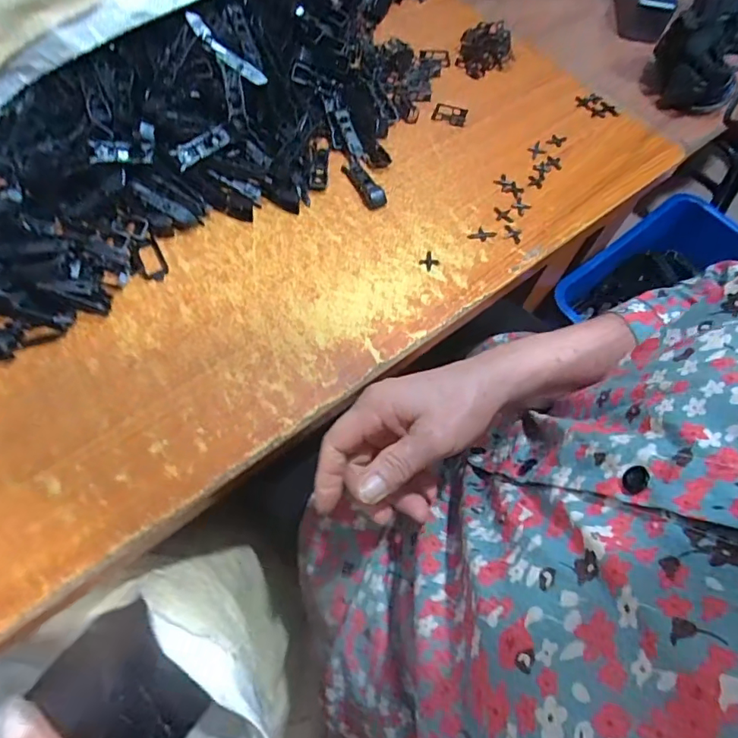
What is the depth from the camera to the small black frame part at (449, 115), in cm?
57.5
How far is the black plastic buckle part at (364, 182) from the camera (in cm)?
51.2
